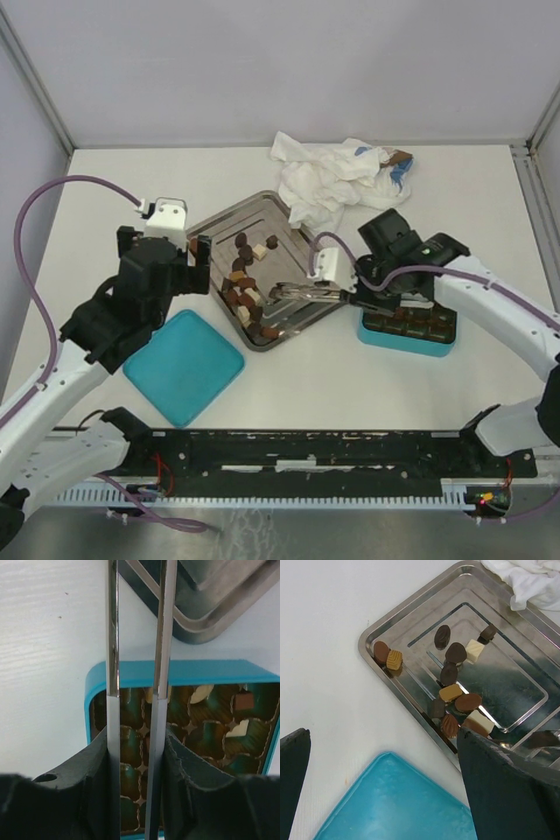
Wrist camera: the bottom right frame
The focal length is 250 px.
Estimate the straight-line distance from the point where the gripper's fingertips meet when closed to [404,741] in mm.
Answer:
225

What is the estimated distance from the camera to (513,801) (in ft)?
0.287

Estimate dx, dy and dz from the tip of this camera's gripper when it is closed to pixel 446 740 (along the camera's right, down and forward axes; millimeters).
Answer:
(58, 38, 219)

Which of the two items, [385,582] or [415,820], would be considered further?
[385,582]

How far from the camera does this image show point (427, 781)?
35.2 centimetres

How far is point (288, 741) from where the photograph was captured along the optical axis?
0.359ft

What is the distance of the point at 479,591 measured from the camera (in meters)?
0.438

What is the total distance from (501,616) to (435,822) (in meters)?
0.328

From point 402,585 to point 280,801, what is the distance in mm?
424

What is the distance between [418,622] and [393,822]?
1.011 feet

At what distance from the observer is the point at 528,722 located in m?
0.378

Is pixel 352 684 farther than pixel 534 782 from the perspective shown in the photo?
Yes

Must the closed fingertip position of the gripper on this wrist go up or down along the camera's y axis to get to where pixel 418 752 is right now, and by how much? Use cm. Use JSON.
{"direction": "down", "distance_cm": 5.7}

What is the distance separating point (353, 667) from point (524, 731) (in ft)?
0.891

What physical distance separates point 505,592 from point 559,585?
0.074m

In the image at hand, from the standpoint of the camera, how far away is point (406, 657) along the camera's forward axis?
0.405m

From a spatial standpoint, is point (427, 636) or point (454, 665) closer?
point (454, 665)

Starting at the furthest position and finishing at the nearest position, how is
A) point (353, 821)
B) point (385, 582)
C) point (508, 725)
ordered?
point (385, 582) → point (508, 725) → point (353, 821)

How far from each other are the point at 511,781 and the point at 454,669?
30.3 cm

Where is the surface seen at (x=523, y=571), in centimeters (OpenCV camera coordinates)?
(15.8, -19.9, 41.3)

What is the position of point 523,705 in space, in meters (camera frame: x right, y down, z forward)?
(0.148, 0.008, 0.385)

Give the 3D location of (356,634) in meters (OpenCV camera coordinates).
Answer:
(-0.108, -0.110, 0.416)

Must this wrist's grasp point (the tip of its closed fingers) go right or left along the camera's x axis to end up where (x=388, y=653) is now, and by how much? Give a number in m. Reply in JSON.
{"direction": "left", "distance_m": 0.026}

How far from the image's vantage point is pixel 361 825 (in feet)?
1.095

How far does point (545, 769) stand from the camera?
0.093 meters

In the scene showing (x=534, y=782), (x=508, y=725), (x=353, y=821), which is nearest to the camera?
(x=534, y=782)

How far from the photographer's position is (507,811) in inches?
3.61
